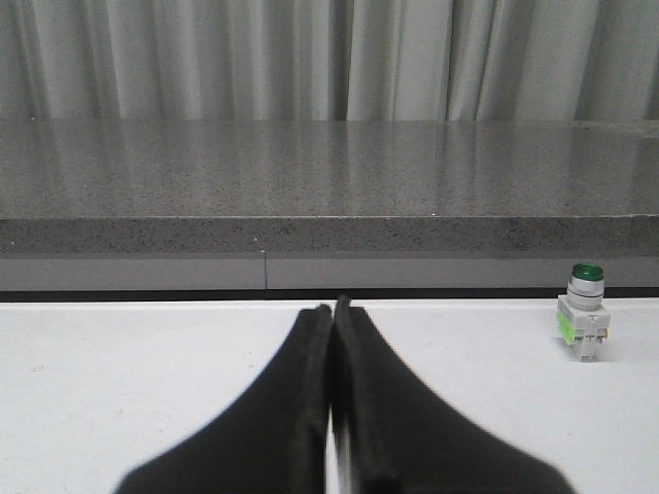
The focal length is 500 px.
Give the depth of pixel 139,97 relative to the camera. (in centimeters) 112.3 cm
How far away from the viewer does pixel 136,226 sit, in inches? 20.2 in
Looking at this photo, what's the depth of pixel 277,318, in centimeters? 51.3 cm
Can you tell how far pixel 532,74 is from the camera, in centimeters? 116.0 cm
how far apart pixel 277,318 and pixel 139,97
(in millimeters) 806 mm
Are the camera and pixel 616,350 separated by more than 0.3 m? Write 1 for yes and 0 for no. 1
